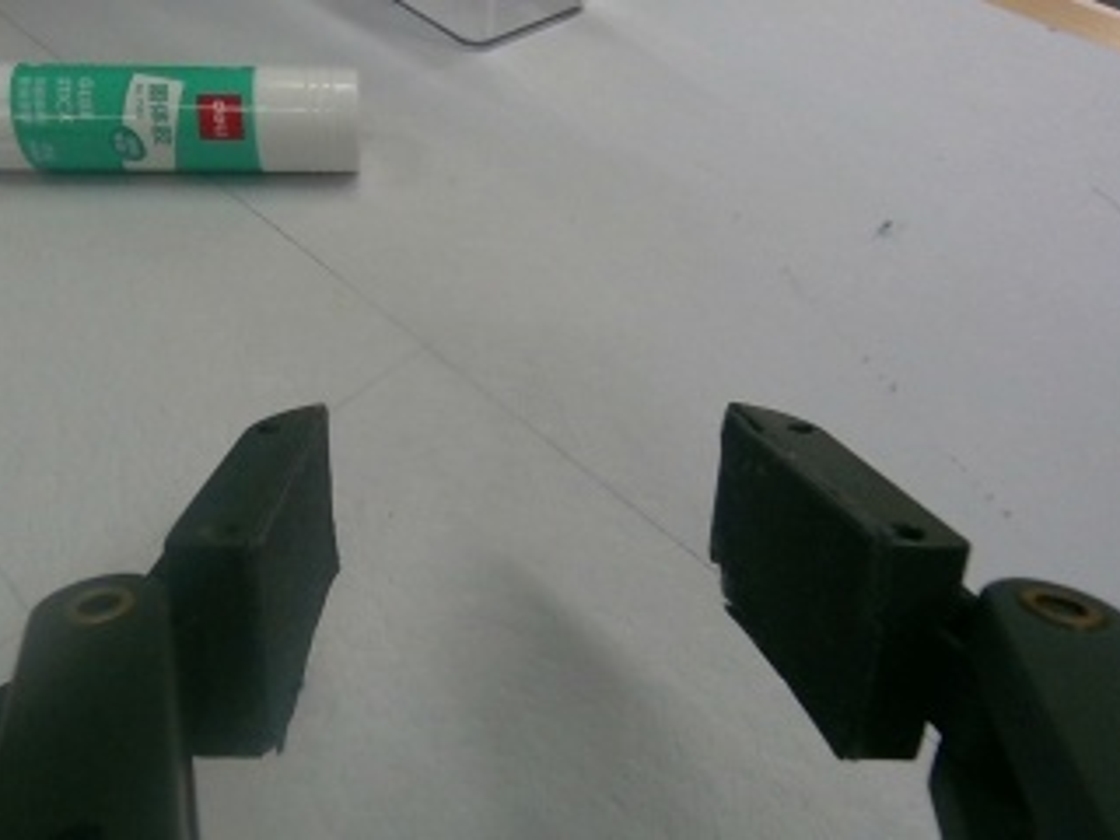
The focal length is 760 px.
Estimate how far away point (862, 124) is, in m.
0.243
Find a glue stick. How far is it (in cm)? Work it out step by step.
Location: (57, 117)
Edges: (154, 68), (154, 169)
Size in the image = 169 - 68 = 101 px
Real size: about 2.3 cm
Distance = focal length * real size / size in the image = 760 * 2.3 / 101 = 17.3 cm
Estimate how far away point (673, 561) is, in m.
0.145
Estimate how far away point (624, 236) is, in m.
0.200
